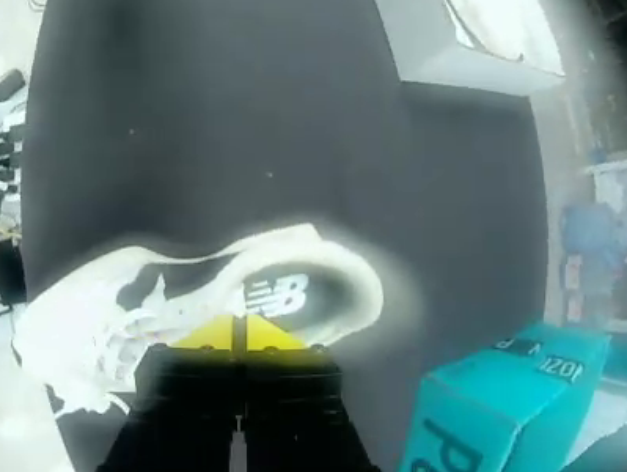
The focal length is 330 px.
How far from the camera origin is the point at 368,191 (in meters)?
0.329

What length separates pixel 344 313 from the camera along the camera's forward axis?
21.8 cm

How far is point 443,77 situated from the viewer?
0.345 m

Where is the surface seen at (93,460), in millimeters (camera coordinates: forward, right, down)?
(237, -211, 255)

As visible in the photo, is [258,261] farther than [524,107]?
No

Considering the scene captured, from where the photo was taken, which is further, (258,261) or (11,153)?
(11,153)

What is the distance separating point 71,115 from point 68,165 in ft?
0.157

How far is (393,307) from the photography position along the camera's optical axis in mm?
346

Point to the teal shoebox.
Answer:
(475,457)

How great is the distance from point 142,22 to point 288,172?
8.24 inches

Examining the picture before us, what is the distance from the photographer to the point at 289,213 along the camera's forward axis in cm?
30.0

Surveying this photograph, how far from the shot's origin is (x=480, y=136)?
1.287ft

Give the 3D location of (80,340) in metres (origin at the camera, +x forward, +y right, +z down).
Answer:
(0.170, -0.145, 0.075)

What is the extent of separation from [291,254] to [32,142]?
0.829ft

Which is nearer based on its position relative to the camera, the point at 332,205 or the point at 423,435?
the point at 332,205

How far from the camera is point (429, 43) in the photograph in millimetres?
283

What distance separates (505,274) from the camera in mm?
418

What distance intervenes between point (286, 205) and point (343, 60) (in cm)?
16.8
